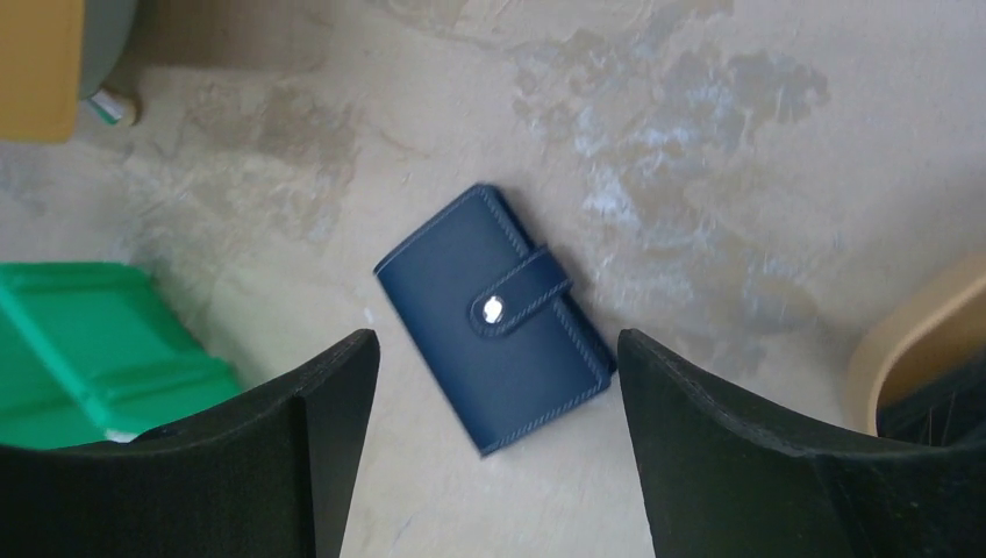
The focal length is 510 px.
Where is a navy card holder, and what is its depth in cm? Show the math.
Pixel: (519, 357)
Edges: (437, 215), (554, 417)
Size in the image = sqrt((554 - 437)**2 + (417 - 215)**2) = 233 px
Actual size ~ 10.2 cm
Distance from the camera = focal length * actual size / size in the image = 510 * 10.2 / 233 = 22.3 cm
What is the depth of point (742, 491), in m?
0.074
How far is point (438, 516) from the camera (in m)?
0.257
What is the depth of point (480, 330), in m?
0.218
